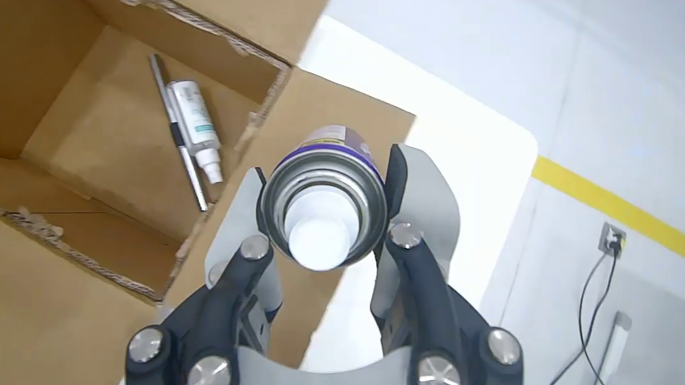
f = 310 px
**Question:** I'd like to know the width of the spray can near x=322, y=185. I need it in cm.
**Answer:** 4.2 centimeters

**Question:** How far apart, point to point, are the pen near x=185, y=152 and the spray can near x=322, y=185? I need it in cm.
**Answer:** 35.6 centimeters

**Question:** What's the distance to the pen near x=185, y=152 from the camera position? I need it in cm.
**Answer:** 39.5 centimeters

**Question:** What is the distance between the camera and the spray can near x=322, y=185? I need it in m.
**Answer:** 0.096 meters

